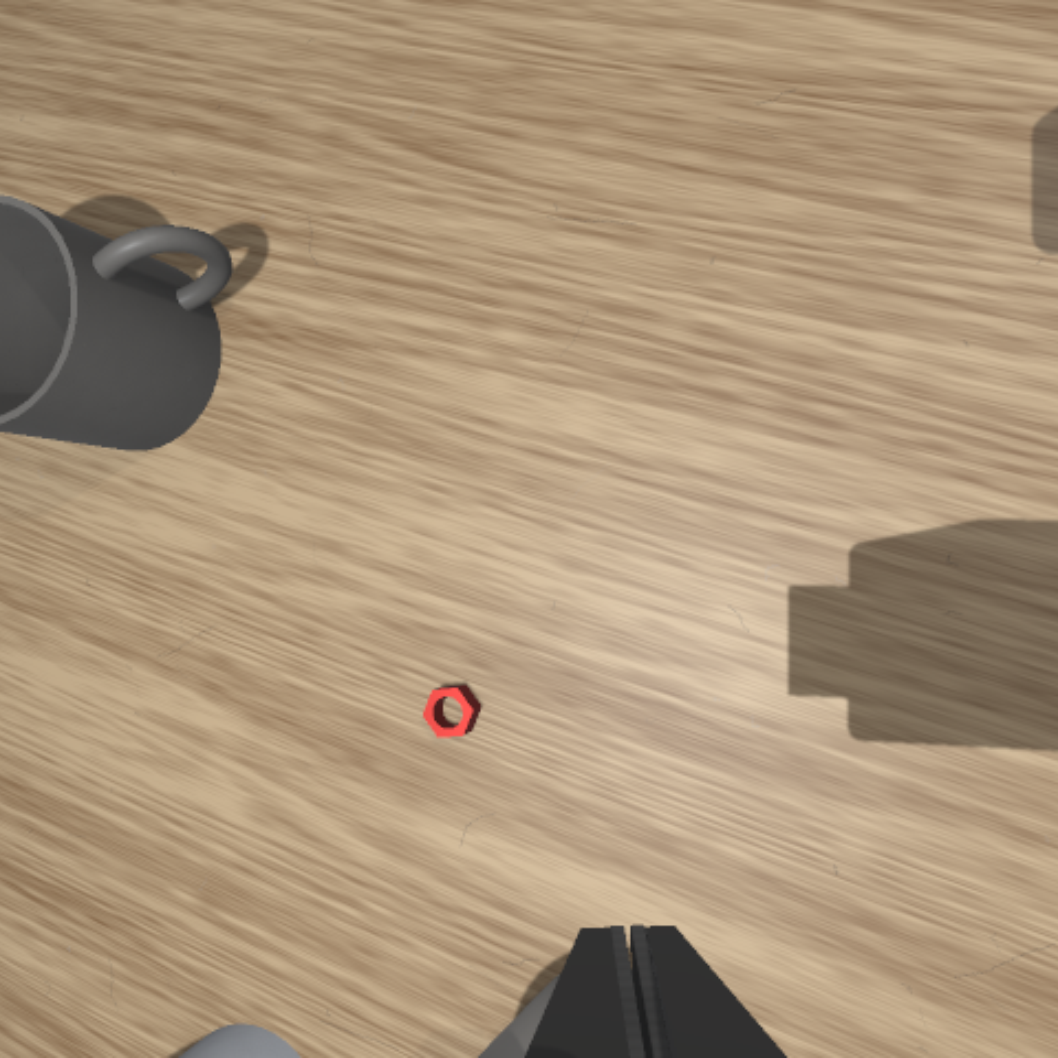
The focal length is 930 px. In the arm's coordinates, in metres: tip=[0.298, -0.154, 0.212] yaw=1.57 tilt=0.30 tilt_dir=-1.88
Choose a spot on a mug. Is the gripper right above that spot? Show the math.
Mug: pixel (16, 316)
Going straight down, the gripper lands at: (740, 727)
Gap right in the image ≈ -0.308 m
Gap up in the image ≈ 0.181 m
Image right, in the arm's axes = (cos(yaw), sin(yaw)) = (cos(1.57), sin(1.57)) = (0.001, 1.000)
Image up, in the arm's axes = (-sin(yaw), cos(yaw)) = (-1.000, 0.001)
Move = gap right · image right + gap up · image up = -0.308 · (0.001, 1.000) + 0.181 · (-1.000, 0.001) = (-0.181, -0.308) m
New position = tip + move = (0.298, -0.154) + (-0.181, -0.308) = (0.117, -0.462) m
Length of the move = √((-0.181)² + (-0.308)²) = 0.357 m
Lined up (within 0.02 m)? 0.357 ≥ 0.02, so no
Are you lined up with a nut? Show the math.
Nut: pixel (437, 710)
Going straight down, the gripper lands at: (740, 727)
Gap right in the image ≈ -0.121 m
Gap up in the image ≈ 0.005 m
Image right, in the arm's axes = (cos(yaw), sin(yaw)) = (cos(1.57), sin(1.57)) = (0.001, 1.000)
Image up, in the arm's axes = (-sin(yaw), cos(yaw)) = (-1.000, 0.001)
Move = gap right · image right + gap up · image up = -0.121 · (0.001, 1.000) + 0.005 · (-1.000, 0.001) = (-0.005, -0.121) m
New position = tip + move = (0.298, -0.154) + (-0.005, -0.121) = (0.293, -0.275) m
Length of the move = √((-0.005)² + (-0.121)²) = 0.121 m
Lined up (within 0.02 m)? 0.121 ≥ 0.02, so no
